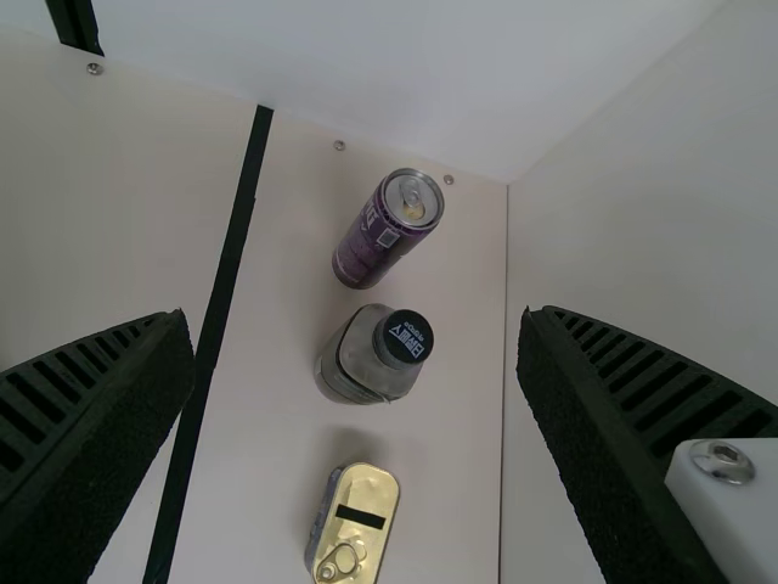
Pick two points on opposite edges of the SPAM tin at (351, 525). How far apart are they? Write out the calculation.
True size ≈ 6.0 cm
Endpoints: (317, 517), (386, 535)
Size in pixels = √((386 - 317)² + (535 - 517)²) = 71 px
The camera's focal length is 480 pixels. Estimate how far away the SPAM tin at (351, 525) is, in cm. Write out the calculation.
Depth = focal length × true size / size in pixels = 480 × 6.0 / 71 = 40.6 cm
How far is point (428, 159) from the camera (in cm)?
58.7
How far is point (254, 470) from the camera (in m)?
0.415
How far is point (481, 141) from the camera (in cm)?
55.0
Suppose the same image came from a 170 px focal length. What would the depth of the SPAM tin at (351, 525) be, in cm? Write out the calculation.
Depth = focal length × true size / size in pixels = 170 × 6.0 / 71 = 14.4 cm
